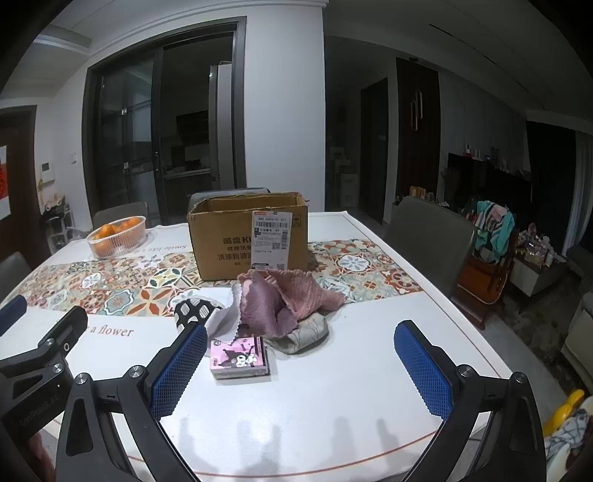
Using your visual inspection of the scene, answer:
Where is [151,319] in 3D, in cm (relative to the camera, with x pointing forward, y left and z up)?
(34.0, 27.0, -11.6)

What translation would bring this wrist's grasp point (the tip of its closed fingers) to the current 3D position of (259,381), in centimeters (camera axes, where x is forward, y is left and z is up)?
(12.3, 5.1, -12.1)

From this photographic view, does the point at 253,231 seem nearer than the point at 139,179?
Yes

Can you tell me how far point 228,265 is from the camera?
0.447m

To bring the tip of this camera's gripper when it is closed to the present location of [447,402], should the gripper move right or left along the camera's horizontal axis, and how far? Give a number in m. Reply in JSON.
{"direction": "right", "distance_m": 0.048}

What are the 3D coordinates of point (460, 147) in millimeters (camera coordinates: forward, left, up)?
(2314, -2217, 1495)

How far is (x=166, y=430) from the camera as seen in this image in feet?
0.558

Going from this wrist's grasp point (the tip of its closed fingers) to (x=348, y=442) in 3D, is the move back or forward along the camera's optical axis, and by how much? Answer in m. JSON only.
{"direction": "forward", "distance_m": 0.047}

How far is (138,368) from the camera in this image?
0.062 meters

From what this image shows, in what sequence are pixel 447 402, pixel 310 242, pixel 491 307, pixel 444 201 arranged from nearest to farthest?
pixel 447 402 < pixel 310 242 < pixel 491 307 < pixel 444 201

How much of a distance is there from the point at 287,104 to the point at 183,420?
5.676 feet

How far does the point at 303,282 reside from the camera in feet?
1.104

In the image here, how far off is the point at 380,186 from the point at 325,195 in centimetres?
164.9

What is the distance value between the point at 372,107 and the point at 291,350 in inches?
138.93

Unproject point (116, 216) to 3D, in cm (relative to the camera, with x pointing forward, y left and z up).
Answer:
(80.1, 85.8, 18.2)

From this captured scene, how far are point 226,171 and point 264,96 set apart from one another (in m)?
0.655

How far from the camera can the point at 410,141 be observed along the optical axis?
225.9 cm

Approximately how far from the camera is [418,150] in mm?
2309

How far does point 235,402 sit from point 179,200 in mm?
3769

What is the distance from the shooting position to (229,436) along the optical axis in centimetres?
18.0

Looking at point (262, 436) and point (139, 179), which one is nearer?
point (262, 436)

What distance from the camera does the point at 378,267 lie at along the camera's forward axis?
0.507 m

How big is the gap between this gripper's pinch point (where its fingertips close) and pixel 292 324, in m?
0.187

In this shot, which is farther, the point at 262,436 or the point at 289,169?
the point at 289,169

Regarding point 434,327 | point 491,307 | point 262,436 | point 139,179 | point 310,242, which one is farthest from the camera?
point 139,179

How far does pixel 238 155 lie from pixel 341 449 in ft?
5.546

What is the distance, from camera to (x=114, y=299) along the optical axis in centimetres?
38.2
